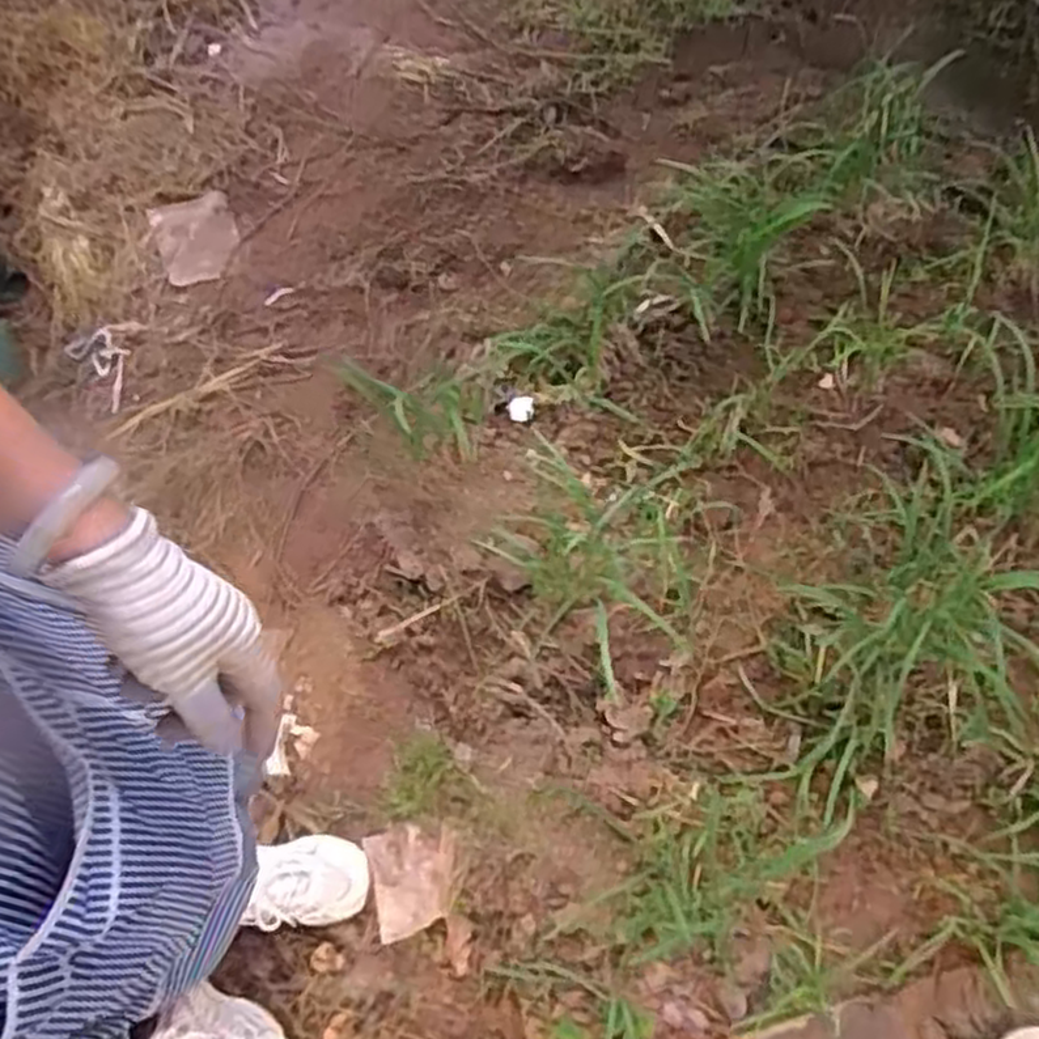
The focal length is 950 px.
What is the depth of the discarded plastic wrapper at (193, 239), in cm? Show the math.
Opposite edges: (157, 252), (238, 227)
Actual span ≈ 14.9 cm
Span in the image = sqrt((238 - 157)^2 + (252 - 227)^2) = 85 px
Distance from the camera = focal length * actual span / span in the image = 950 * 14.9 / 85 = 166.5 cm
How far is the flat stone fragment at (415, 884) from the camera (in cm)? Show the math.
Opposite edges: (403, 824), (403, 940)
Actual span ≈ 14.5 cm
Span in the image = 940 - 824 = 116 px
Distance from the camera = focal length * actual span / span in the image = 950 * 14.5 / 116 = 118.8 cm
